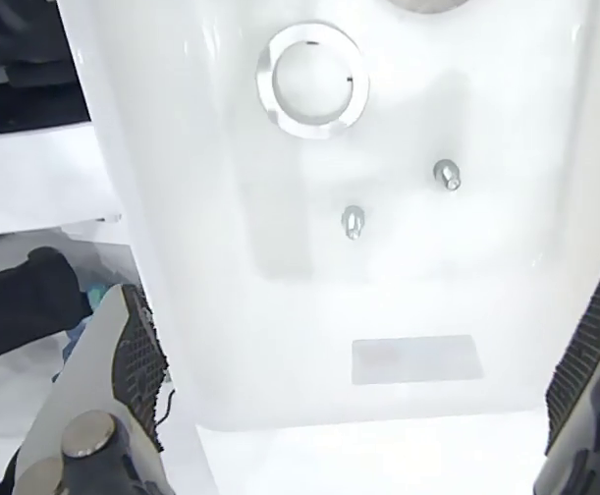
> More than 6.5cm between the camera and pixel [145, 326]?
yep
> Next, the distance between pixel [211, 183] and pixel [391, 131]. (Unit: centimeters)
about 9.6cm
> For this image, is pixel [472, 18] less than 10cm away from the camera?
nope
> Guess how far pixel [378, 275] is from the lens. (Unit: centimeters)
about 27.1cm
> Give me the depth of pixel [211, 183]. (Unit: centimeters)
about 25.5cm
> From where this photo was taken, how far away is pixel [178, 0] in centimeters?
about 21.5cm
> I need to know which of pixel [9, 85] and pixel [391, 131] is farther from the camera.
pixel [9, 85]
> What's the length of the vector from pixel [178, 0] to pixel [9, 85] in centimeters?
about 61.2cm
